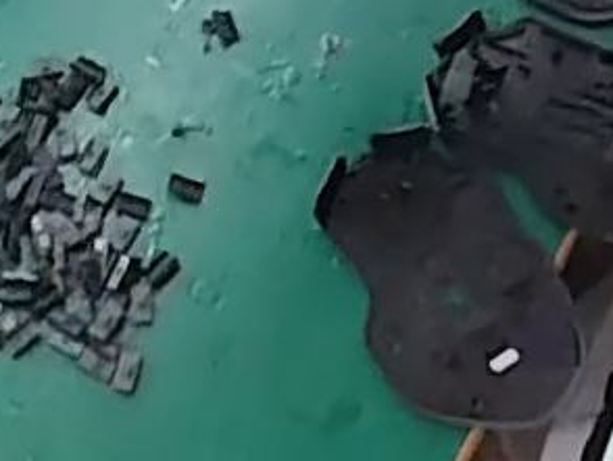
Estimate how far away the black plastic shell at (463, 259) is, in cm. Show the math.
Endpoints: (373, 136), (527, 426)
True span ≈ 12.2 cm
Span in pixels = √((527 - 373)² + (426 - 136)²) = 328 px
Focal length ≈ 1180 px
Distance from the camera = focal length · true span / span in pixels = 1180 · 12.2 / 328 = 43.9 cm
